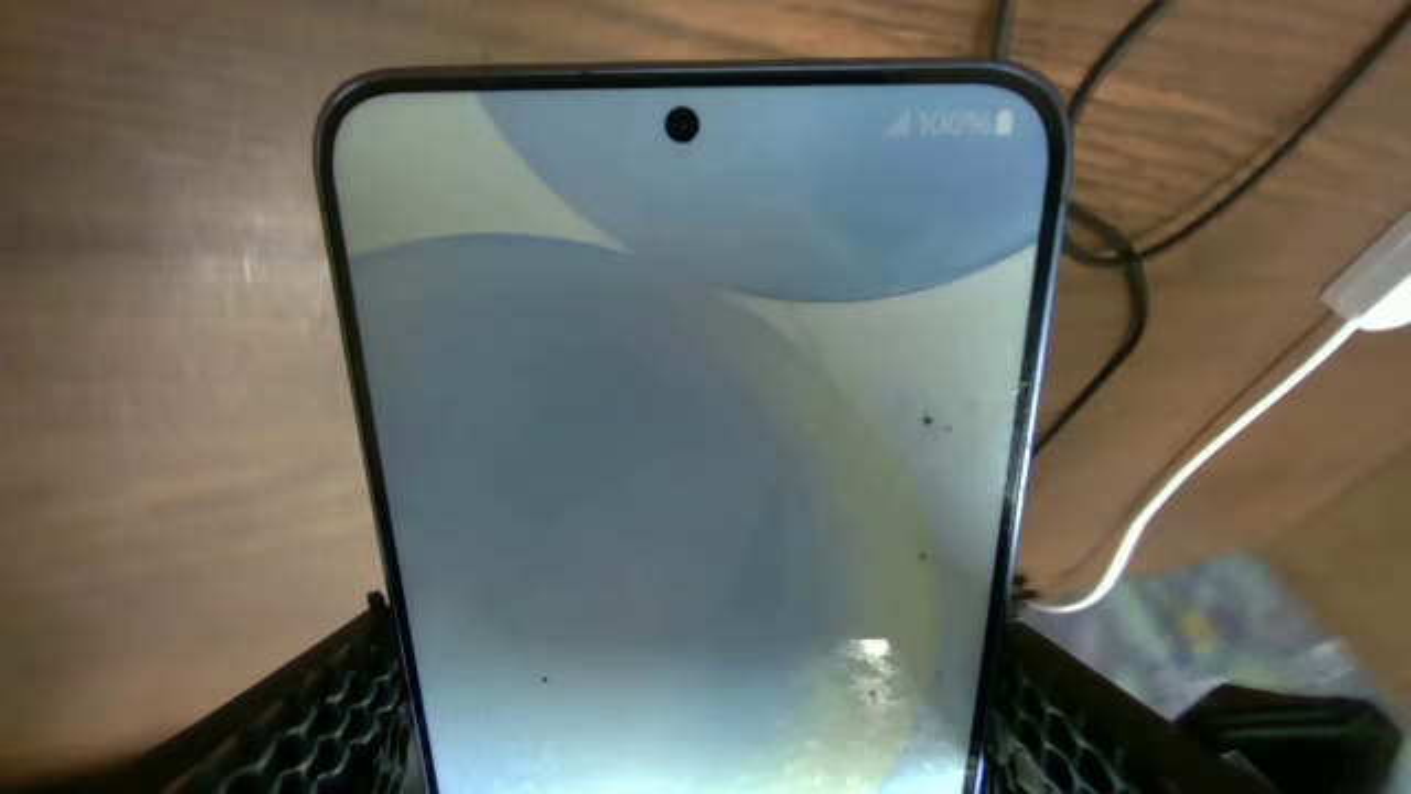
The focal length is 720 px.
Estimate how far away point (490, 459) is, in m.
0.081
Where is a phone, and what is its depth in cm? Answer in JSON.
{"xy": [693, 267], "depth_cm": 7.5}
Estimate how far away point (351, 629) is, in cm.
8.2
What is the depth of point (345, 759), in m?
0.076
